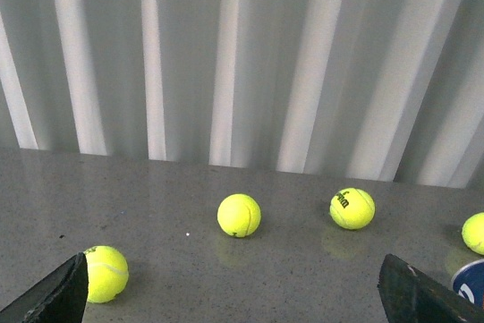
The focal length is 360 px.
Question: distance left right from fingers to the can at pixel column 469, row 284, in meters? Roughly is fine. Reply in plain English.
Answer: Taken left-right from the claw, the can at pixel column 469, row 284 is located 0.29 m right.

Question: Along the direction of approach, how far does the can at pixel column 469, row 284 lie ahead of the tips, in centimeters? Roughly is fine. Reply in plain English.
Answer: Projected onto the approach axis, the distance from the fingertips to the can at pixel column 469, row 284 comes to 21 cm.

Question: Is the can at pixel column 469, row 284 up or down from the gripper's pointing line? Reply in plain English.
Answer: In the gripper's own frame, the vertical direction toward the can at pixel column 469, row 284 is down.

